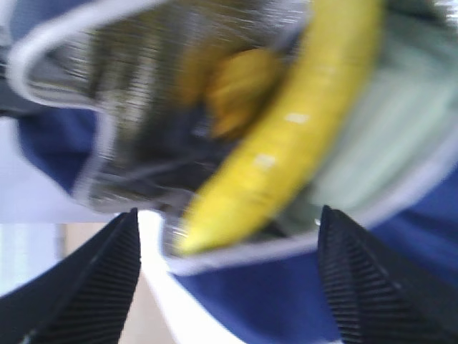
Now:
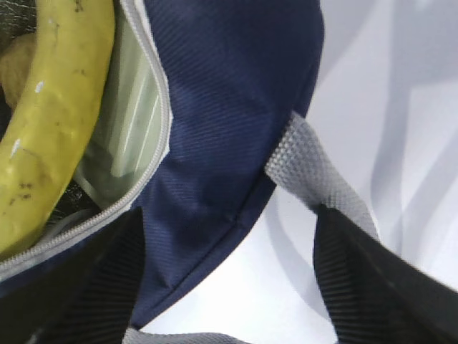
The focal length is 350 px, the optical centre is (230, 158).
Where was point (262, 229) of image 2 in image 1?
hidden
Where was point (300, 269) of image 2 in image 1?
hidden
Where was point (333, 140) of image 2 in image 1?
out of view
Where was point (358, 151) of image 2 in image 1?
out of view
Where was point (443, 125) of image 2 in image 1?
out of view
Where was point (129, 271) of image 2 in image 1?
on the gripper
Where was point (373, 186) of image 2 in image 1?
out of view
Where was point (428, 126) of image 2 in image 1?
out of view
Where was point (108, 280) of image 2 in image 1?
on the gripper
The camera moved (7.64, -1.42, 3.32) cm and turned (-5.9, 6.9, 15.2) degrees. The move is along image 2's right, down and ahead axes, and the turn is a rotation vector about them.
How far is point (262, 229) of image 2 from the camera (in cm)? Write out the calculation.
In image 1: hidden, so can't triangulate
Depth by eye: about 22.7 cm
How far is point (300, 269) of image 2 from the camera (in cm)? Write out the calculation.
In image 1: hidden, so can't triangulate
Depth by eye: about 21.6 cm
